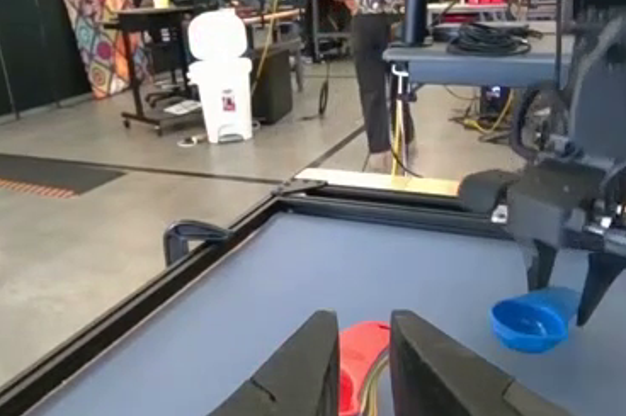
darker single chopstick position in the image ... darker single chopstick not found
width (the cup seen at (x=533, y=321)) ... 6 cm
